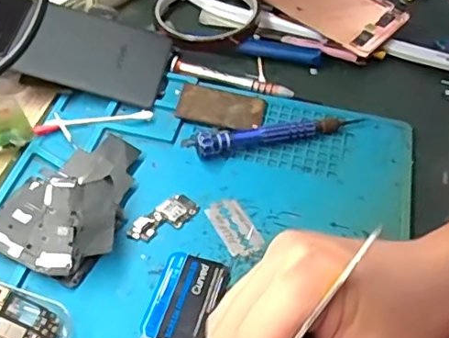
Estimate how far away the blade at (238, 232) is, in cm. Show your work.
Edges: (217, 201), (254, 258)
Physical size ≈ 4.0 cm
Apparent size = sqrt((254 - 217)^2 + (258 - 201)^2) = 68 px
Focal length ≈ 560 px
Depth = focal length * physical size / apparent size = 560 * 4.0 / 68 = 32.9 cm
